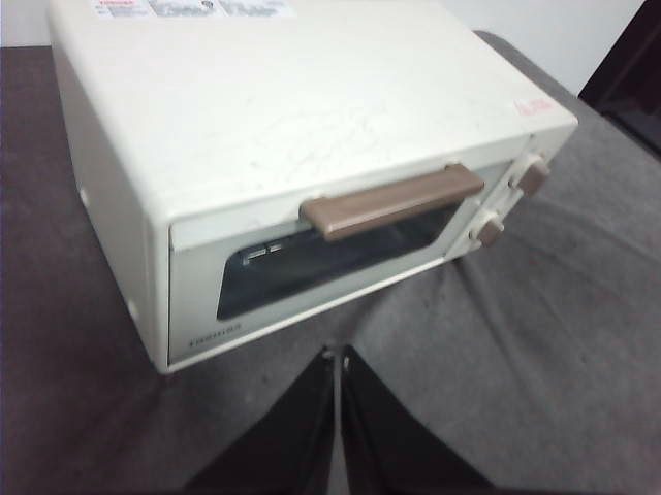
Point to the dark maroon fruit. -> I don't see a dark maroon fruit.
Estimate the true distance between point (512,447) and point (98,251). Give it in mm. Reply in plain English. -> The distance of point (512,447) from point (98,251) is about 414 mm.
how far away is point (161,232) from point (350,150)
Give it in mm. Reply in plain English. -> In the real scene, point (350,150) and point (161,232) are separated by 122 mm, point to point.
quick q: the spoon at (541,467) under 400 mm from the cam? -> I don't see a spoon.
